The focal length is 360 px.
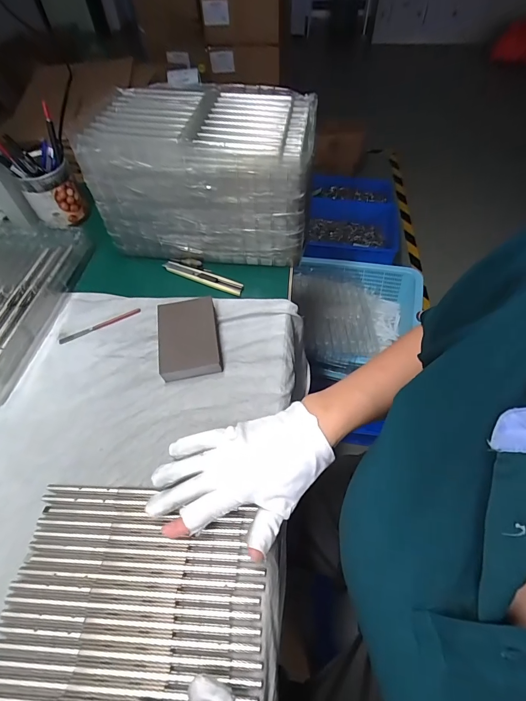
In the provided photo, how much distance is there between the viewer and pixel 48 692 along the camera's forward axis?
269 mm

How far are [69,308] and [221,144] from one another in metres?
0.289

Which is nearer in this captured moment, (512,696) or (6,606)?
(512,696)

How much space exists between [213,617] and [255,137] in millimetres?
478

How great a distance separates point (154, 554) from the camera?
316 mm

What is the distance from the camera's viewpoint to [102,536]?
1.072 feet

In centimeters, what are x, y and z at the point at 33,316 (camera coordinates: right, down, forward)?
(-29.6, -4.5, 46.1)

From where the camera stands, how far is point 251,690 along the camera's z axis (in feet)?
0.868

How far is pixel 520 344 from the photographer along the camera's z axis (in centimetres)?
19.5

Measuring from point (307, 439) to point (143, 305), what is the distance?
29.9cm

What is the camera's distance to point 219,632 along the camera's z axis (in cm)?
28.3

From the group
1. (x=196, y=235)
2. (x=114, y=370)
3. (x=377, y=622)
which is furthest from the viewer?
(x=196, y=235)

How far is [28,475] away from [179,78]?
1.161 meters

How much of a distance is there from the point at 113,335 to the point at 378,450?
0.353 meters

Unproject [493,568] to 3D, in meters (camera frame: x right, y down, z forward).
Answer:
(0.105, 0.099, 0.162)

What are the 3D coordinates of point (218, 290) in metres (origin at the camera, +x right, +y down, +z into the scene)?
(-0.061, -0.083, 0.495)

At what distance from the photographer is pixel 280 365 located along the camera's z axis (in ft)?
1.391

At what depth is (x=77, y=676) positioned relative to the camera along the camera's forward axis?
0.273m

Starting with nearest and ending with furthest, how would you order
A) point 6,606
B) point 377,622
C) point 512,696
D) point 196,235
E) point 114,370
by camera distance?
1. point 512,696
2. point 377,622
3. point 6,606
4. point 114,370
5. point 196,235

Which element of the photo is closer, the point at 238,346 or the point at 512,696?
the point at 512,696

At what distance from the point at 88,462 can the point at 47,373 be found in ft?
0.441

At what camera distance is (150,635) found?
28.4 centimetres

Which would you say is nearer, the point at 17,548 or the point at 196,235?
the point at 17,548
